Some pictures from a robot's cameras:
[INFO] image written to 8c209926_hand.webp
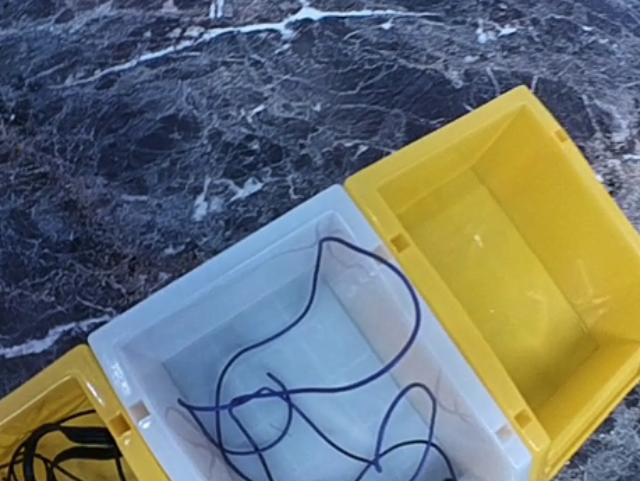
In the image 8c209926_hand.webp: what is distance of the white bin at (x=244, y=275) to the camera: 0.191 m
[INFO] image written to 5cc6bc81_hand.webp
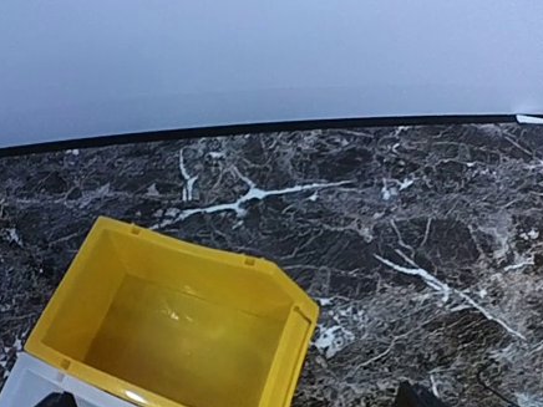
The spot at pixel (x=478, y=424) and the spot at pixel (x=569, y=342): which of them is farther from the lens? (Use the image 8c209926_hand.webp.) The spot at pixel (x=569, y=342)
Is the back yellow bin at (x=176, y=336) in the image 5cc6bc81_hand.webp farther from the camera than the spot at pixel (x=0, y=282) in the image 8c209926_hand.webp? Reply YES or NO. YES
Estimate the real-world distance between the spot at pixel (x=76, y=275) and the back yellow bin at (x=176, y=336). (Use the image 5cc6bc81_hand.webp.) 0.100 m
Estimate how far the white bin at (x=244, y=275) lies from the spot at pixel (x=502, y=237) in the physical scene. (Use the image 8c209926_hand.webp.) 0.171 m
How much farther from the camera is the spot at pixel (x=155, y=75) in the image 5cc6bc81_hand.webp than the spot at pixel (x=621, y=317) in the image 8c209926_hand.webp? 0.203 m
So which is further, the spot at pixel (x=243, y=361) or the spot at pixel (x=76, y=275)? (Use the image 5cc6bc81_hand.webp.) The spot at pixel (x=243, y=361)
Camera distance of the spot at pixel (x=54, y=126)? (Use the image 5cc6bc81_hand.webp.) 0.468 m
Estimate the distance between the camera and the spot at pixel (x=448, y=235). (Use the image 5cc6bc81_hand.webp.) 0.408 m
